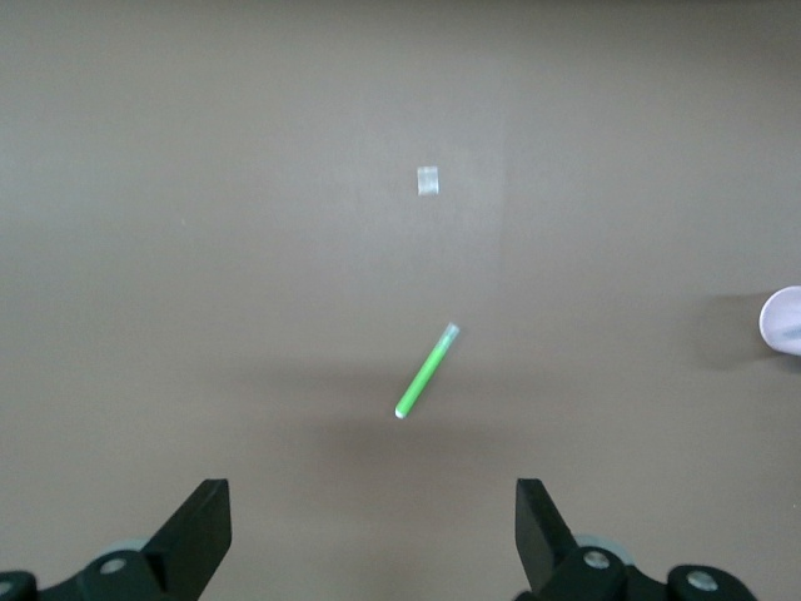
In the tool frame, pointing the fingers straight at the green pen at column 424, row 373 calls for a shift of 35 millimeters to the right and 59 millimeters down.
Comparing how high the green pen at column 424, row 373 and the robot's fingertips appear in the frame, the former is higher.
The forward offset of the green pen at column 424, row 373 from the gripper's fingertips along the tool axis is 429 millimeters.
